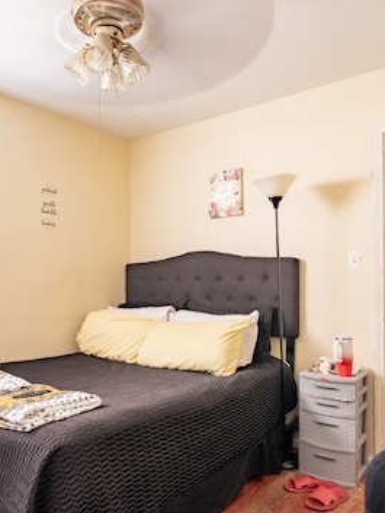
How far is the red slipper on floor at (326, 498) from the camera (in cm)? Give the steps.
Opposite edges: (306, 497), (346, 499)
Physical span ≈ 21.7 cm
Apparent span = √((346 − 306)² + (499 − 497)²) = 40 px
Focal length ≈ 430 px
Depth = focal length × physical span / apparent span = 430 × 21.7 / 40 = 233.3 cm
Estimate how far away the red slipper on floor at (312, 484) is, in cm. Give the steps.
Opposite edges: (284, 487), (339, 485)
Physical span ≈ 32.5 cm
Apparent span = √((339 − 284)² + (487 − 485)²) = 55 px
Depth = focal length × physical span / apparent span = 430 × 32.5 / 55 = 254.1 cm
